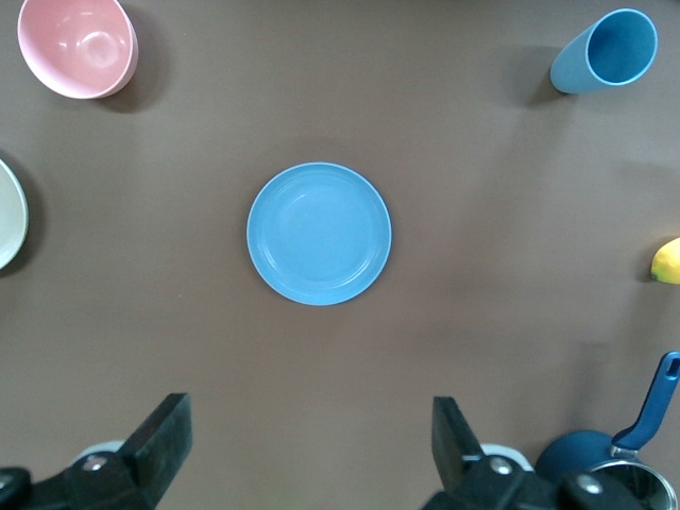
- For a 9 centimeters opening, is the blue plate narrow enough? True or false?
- False.
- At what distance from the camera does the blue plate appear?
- Around 58.5 centimeters.
